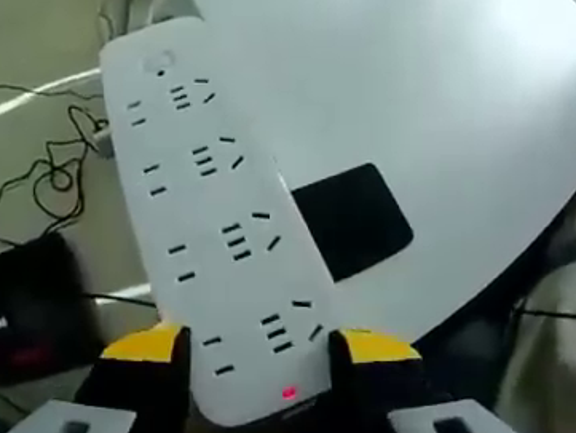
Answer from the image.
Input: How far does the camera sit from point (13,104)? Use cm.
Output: about 91.6 centimetres
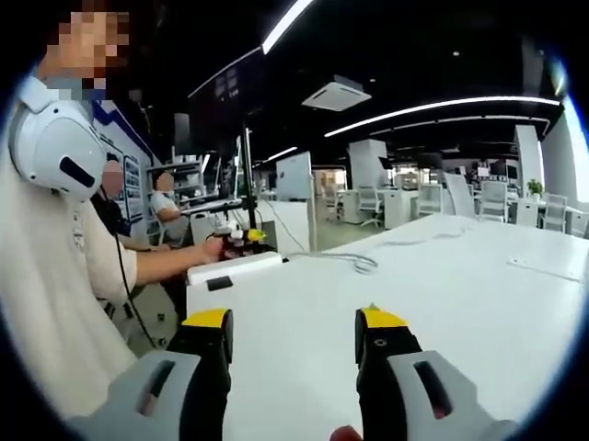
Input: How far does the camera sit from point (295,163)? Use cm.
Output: about 254.7 centimetres
